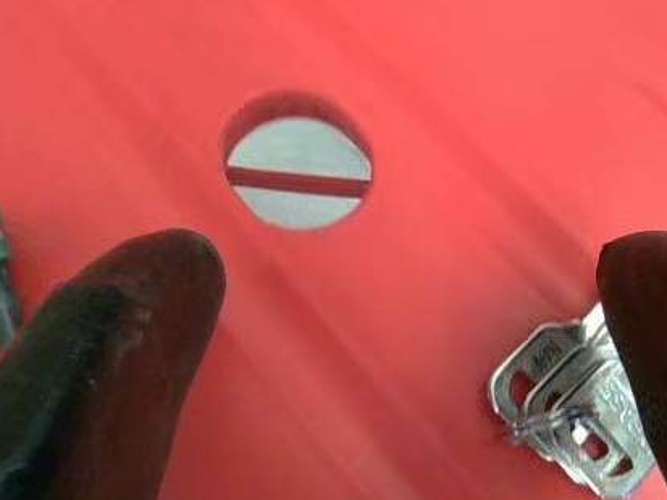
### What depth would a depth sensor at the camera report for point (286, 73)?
5.5 inches

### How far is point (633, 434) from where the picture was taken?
3.9 inches

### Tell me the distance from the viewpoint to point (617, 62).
5.3 inches

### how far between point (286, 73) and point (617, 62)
2.8 inches

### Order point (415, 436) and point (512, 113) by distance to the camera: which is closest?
Point (415, 436)

